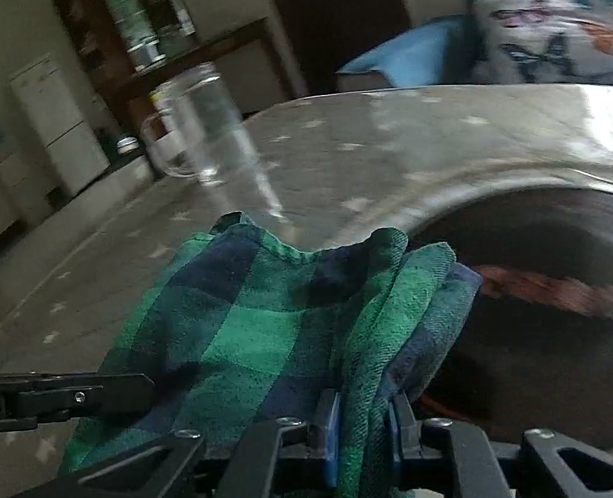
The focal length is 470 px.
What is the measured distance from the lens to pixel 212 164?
1.843 feet

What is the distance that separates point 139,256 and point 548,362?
422mm

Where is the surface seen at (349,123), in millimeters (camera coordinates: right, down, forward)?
(52, -160, 574)

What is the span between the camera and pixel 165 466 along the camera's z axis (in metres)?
0.079

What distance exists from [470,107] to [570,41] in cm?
106.3

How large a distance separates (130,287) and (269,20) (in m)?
2.587

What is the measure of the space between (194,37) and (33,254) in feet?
7.174

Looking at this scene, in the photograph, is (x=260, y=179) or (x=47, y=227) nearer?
(x=260, y=179)

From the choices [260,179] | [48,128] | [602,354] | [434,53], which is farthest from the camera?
[48,128]

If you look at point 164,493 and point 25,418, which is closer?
point 164,493

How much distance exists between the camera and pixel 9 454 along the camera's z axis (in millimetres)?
300

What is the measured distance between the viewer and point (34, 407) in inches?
5.95

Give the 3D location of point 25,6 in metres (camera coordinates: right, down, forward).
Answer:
(-3.103, -2.659, 3.849)

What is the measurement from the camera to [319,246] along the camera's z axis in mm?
358

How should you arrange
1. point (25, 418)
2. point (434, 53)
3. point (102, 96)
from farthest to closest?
1. point (102, 96)
2. point (434, 53)
3. point (25, 418)

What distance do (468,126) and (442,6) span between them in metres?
1.792

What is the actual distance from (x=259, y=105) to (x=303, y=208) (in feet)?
9.509

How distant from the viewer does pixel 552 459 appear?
0.234ft

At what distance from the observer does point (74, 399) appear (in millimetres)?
173

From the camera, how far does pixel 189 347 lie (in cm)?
21.9

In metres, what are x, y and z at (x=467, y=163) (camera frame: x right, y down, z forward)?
(0.137, -0.076, 0.381)

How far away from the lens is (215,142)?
54.7cm

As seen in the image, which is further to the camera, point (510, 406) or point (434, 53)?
point (434, 53)
